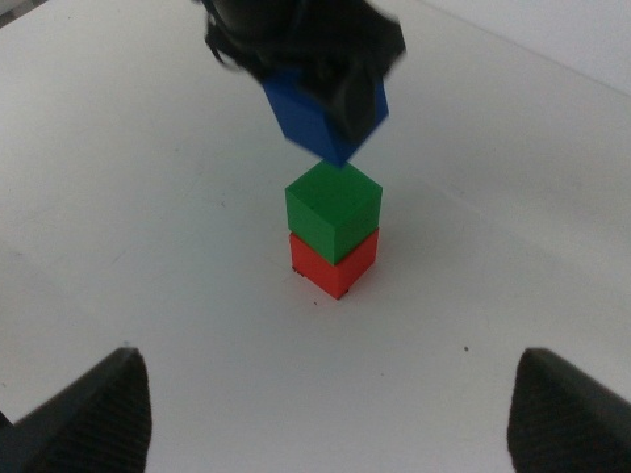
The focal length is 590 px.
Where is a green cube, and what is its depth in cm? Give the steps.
Position in the image: (334, 195)
Opposite edges: (301, 238), (365, 174)
Size in the image = √((365 − 301)² + (238 − 174)²) = 91 px
Actual size ≈ 6.7 cm
Depth = focal length × actual size ÷ size in the image = 590 × 6.7 ÷ 91 = 43.4 cm
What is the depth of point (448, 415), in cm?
42.1
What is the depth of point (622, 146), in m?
0.555
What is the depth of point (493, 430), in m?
0.415
